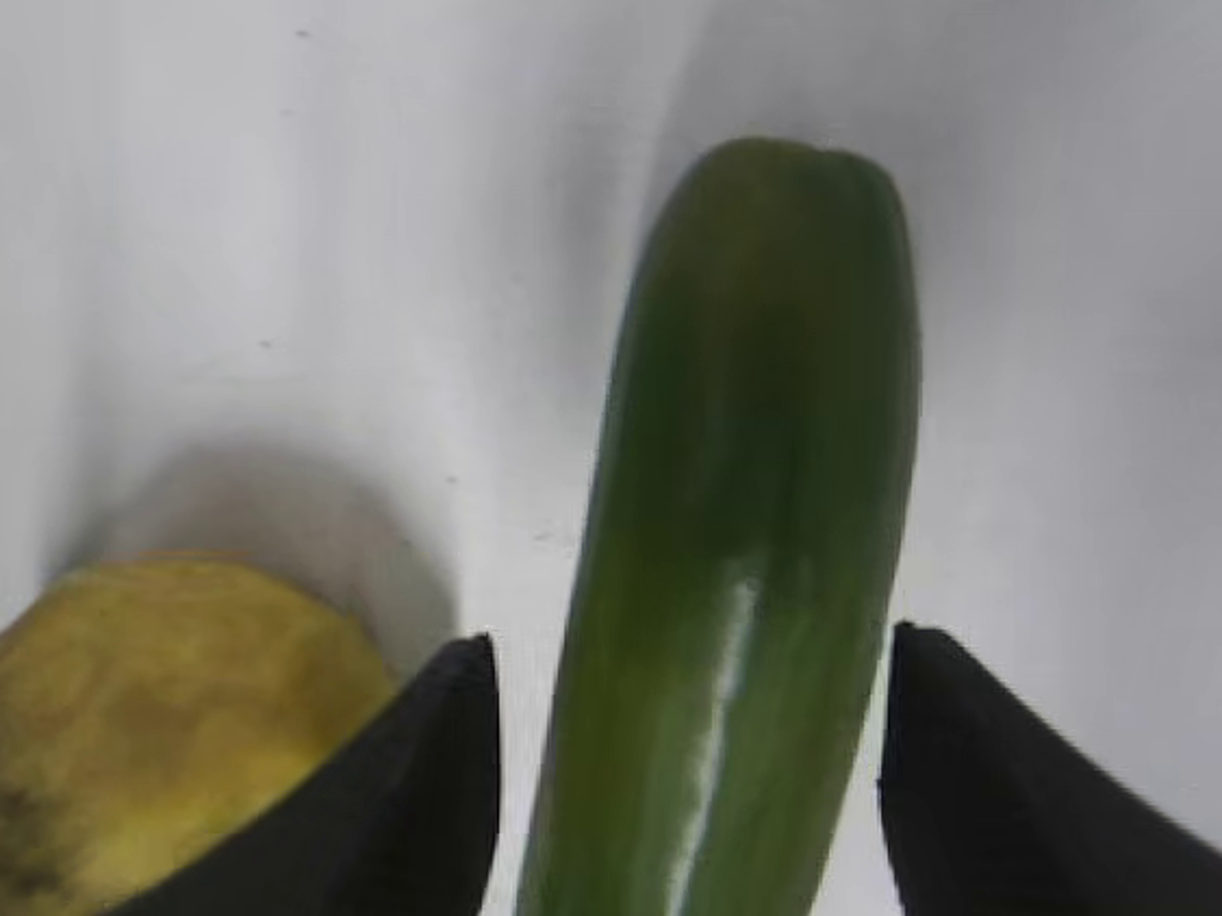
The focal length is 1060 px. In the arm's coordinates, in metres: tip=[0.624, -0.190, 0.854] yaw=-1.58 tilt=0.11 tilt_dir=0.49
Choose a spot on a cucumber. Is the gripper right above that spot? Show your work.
Cucumber: pixel (749, 435)
Spot straight below the gripper: (694, 621)
Error right in the image ≈ 0.008 m
Error up in the image ≈ 0.024 m
Image right, in the arm's axes = (cos(yaw), sin(yaw)) = (cos(-1.58), sin(-1.58)) = (-0.009, -1.000)
Image up, in the arm's axes = (-sin(yaw), cos(yaw)) = (1.000, -0.009)
Move = error right · image right + error up · image up = 0.008 · (-0.009, -1.000) + 0.024 · (1.000, -0.009) = (0.024, -0.008) m
Goal = tip + move = (0.624, -0.190) + (0.024, -0.008) = (0.648, -0.198) m
Distance to move = √(0.024² + (-0.008)²) = 0.025 m
Lined up (within 0.02 m)? 0.025 ≥ 0.02, so no
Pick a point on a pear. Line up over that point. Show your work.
Pear: pixel (153, 719)
Spot straight below the gripper: (694, 621)
Error right in the image ≈ -0.069 m
Error up in the image ≈ -0.011 m
Image right, in the arm's axes = (cos(yaw), sin(yaw)) = (cos(-1.58), sin(-1.58)) = (-0.009, -1.000)
Image up, in the arm's axes = (-sin(yaw), cos(yaw)) = (1.000, -0.009)
Move = error right · image right + error up · image up = -0.069 · (-0.009, -1.000) + (-0.011) · (1.000, -0.009) = (-0.010, 0.069) m
Goal = tip + move = (0.624, -0.190) + (-0.010, 0.069) = (0.614, -0.121) m
Distance to move = √((-0.010)² + 0.069²) = 0.070 m
Lined up already (within 0.02 m)? 0.070 ≥ 0.02, so no
